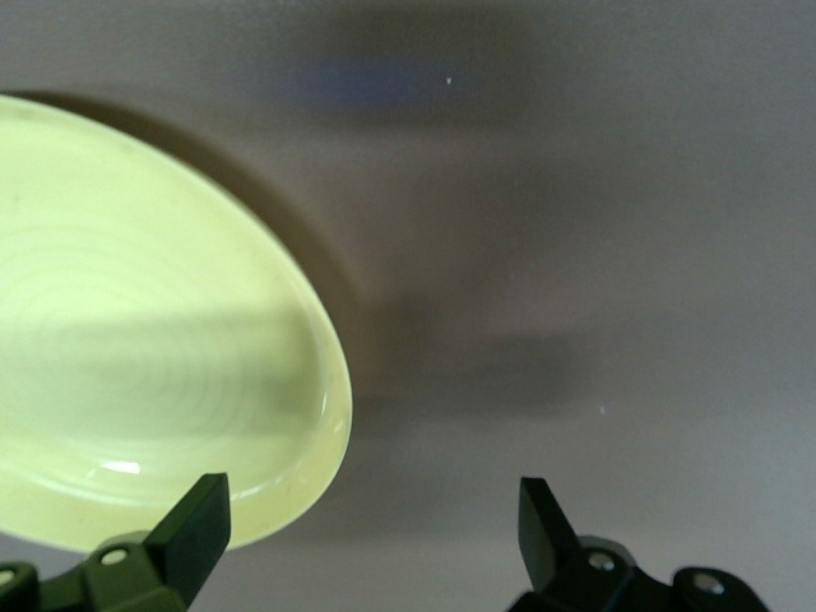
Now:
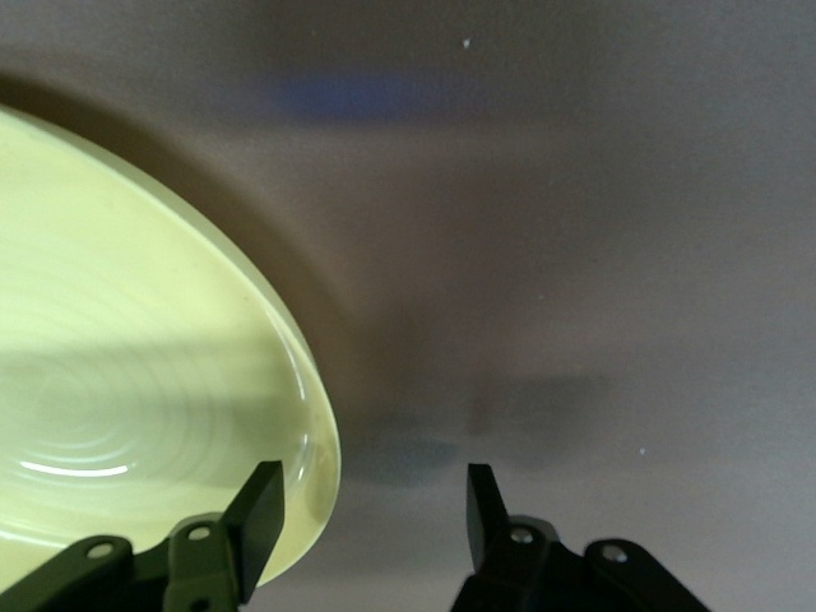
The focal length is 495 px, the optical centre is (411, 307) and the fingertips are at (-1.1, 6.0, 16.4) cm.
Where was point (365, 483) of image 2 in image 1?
[372, 439]
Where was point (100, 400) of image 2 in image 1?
[153, 366]
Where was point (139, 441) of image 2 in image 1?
[183, 403]
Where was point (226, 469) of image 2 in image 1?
[253, 427]
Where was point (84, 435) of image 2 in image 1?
[137, 396]
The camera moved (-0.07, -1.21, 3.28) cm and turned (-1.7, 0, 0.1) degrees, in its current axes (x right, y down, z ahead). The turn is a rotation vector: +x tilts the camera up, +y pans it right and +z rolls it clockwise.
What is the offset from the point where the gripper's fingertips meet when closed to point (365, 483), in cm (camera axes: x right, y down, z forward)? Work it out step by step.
Match in image 1: (372, 439)
Lens distortion: small
With the camera's turn undone = (372, 439) rotated by (1.7, 0, -0.1) degrees = (373, 423)
Parallax in y = 423 - 483 = -60 px
Pixels from centre = 423 - 307 = 116 px
Depth = (focal length × move down - pixels from centre × move ahead) / parallax = (495 × (-1.21) - 116 × 3.28) / (-60) = (-598.95 - 380.48) / (-60) = -979.43 / (-60) = 16.3 cm
Right of the camera = (x - centre x) × depth / focal length = (365 - 411) × 16.3 / 495 = -1.5 cm
Down from the camera = (y - centre y) × depth / focal length = (483 - 307) × 16.3 / 495 = 5.8 cm
Offset = (right, down, depth) - fingertips = (-1.5, 5.8, 16.3) - (-1.1, 6.0, 16.4) = (-0.4, -0.2, -0.1) cm
Would the fingertips close on that exact spot? yes
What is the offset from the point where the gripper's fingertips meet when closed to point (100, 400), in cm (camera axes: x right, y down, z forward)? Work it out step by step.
Match in image 1: (153, 366)
Lens distortion: small
With the camera's turn undone = (153, 366) rotated by (1.7, 0, -0.1) degrees = (154, 352)
Parallax in x = 154 - 100 = 54 px
Pixels from centre = 154 - 411 = -257 px
Depth = (focal length × move right - pixels from centre × move ahead) / parallax = (495 × (-0.07) - (-257) × 3.28) / 54 = (-34.65 - (-842.96)) / 54 = 808.31 / 54 = 15.0 cm
Right of the camera = (x - centre x) × depth / focal length = (100 - 411) × 15.0 / 495 = -9.4 cm
Down from the camera = (y - centre y) × depth / focal length = (400 - 307) × 15.0 / 495 = 2.8 cm
Offset = (right, down, depth) - fingertips = (-9.4, 2.8, 15.0) - (-1.1, 6.0, 16.4) = (-8.3, -3.2, -1.4) cm
Would the fingertips close on that exact spot? no
